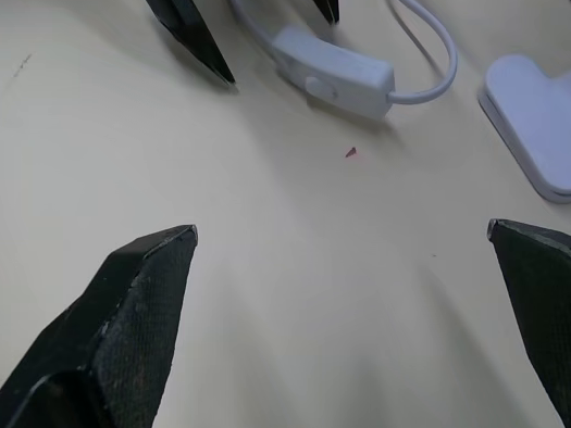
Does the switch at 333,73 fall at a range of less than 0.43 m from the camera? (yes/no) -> Yes.
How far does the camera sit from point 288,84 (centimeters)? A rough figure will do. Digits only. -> 21
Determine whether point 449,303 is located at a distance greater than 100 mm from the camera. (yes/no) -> Yes.
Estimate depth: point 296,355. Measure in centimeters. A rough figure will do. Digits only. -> 16
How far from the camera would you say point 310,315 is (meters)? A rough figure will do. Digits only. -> 0.17
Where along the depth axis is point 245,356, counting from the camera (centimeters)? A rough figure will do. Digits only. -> 16
